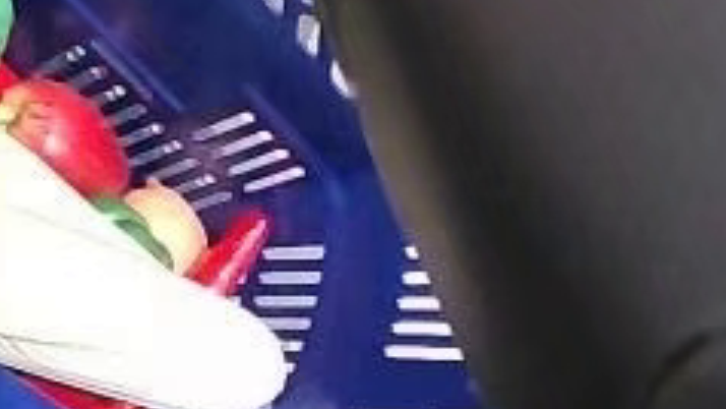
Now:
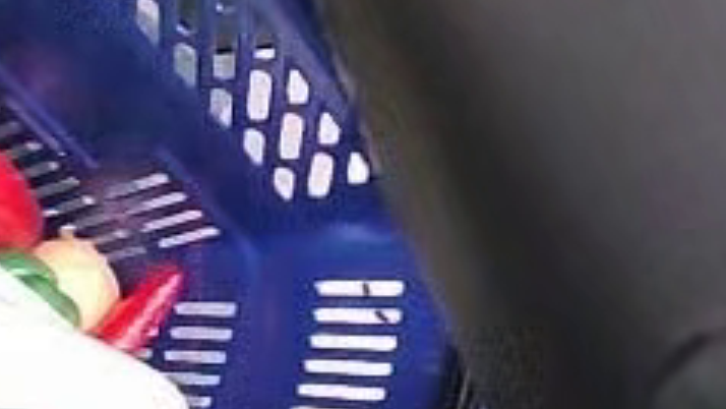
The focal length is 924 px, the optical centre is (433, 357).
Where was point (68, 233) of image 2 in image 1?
[155, 182]
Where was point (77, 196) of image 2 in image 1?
[164, 142]
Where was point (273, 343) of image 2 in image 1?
[364, 284]
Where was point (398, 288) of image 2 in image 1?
hidden
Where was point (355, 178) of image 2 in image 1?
hidden
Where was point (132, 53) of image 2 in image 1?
out of view
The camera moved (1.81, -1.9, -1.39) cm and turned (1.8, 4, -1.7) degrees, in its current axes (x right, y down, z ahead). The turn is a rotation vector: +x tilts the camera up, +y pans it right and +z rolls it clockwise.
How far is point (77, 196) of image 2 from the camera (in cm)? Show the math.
Same point in image 1: (164, 142)
Lens distortion: small
Without the rotation = (164, 142) rotated by (-1.8, -4, 1.7) degrees = (101, 159)
Shift in y = 159 − 196 = -37 px
Pixels from centre = 159 − 357 = -198 px
Depth = (focal length × move down − pixels from centre × move ahead) / shift = (924 × (-1.9) − (-198) × (-1.39)) / (-37) = (-1755.6 − 275.22) / (-37) = -2030.82 / (-37) = 54.9 cm
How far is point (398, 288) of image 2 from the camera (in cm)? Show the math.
Same point in image 1: hidden, so can't triangulate
Estimated depth ≈ 50.0 cm
